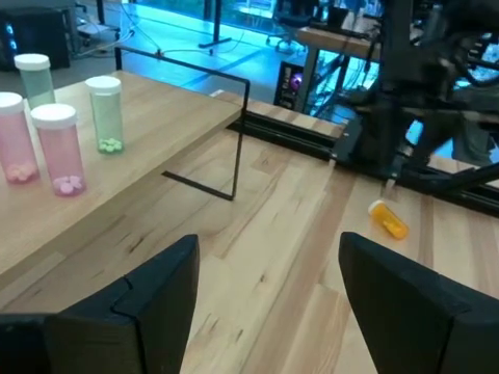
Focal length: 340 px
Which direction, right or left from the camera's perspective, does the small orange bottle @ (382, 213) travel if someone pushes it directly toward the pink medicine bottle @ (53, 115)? Left
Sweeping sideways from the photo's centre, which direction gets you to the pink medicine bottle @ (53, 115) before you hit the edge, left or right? Left
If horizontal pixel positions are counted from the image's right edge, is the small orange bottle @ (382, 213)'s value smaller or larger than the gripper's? Smaller
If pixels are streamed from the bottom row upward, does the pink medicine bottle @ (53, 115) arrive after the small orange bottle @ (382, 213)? Yes
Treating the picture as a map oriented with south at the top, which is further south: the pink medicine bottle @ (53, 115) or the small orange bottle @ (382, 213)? The pink medicine bottle
